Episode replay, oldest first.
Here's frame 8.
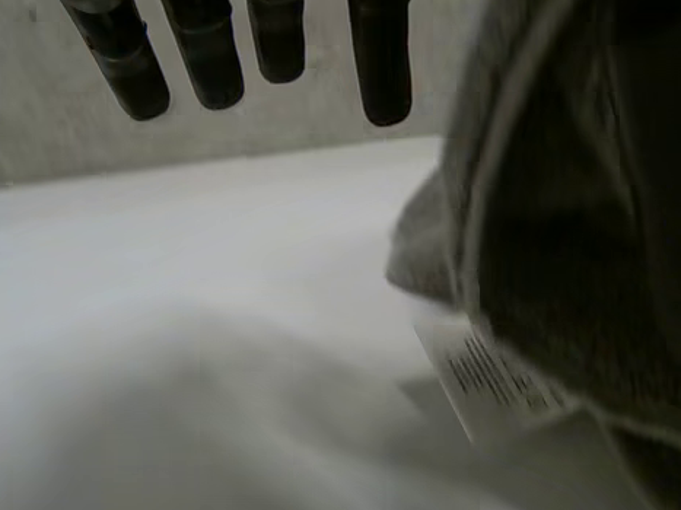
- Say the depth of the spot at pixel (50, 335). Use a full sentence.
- The spot at pixel (50, 335) is at a depth of 262 millimetres.
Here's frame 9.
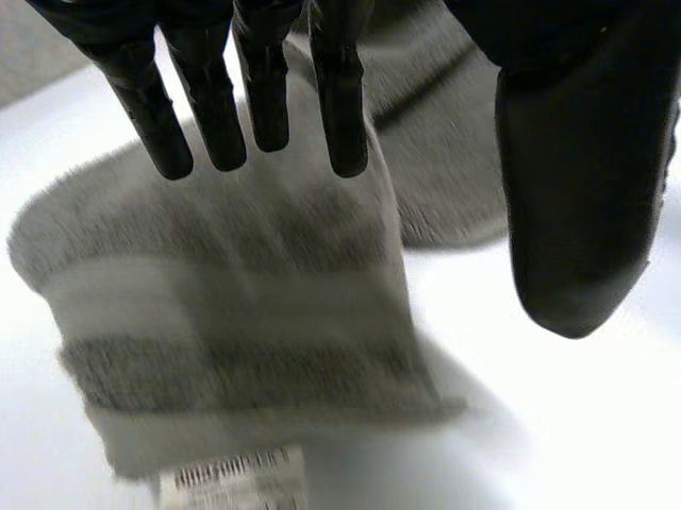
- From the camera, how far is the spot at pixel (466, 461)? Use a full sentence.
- As far as I can tell, the spot at pixel (466, 461) is 191 millimetres from the camera.
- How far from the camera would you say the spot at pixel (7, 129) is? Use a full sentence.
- Relative to the camera, the spot at pixel (7, 129) sits at a depth of 562 millimetres.
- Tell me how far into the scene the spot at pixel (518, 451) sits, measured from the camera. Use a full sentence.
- The camera is separated from the spot at pixel (518, 451) by 192 millimetres.
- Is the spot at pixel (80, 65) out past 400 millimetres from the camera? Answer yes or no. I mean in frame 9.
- Yes.
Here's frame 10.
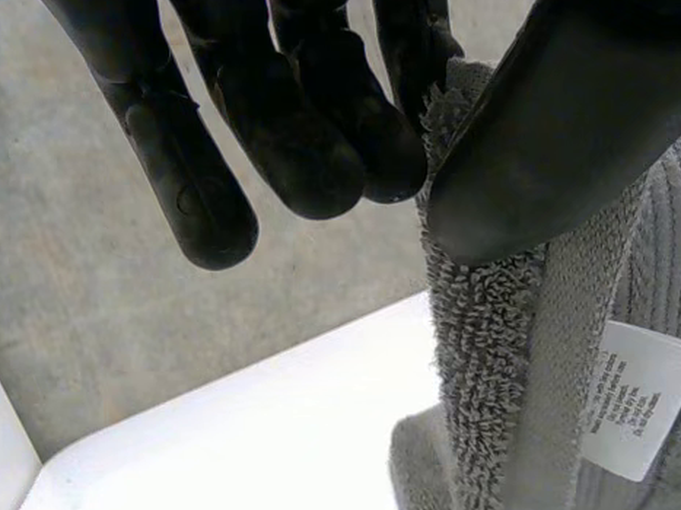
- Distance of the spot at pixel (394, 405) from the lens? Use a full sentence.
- The image puts the spot at pixel (394, 405) at a depth of 496 millimetres.
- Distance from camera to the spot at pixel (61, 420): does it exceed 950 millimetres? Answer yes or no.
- No.
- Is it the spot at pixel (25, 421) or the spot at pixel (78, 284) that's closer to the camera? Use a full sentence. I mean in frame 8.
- Looking at the spot at pixel (25, 421) and the spot at pixel (78, 284), the camera sits closer to the spot at pixel (25, 421).
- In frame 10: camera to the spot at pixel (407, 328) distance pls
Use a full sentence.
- In camera coordinates, the spot at pixel (407, 328) has a depth of 675 millimetres.
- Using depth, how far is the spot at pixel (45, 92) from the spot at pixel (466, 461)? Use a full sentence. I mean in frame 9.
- The 3D distance between the spot at pixel (45, 92) and the spot at pixel (466, 461) comes to 763 millimetres.
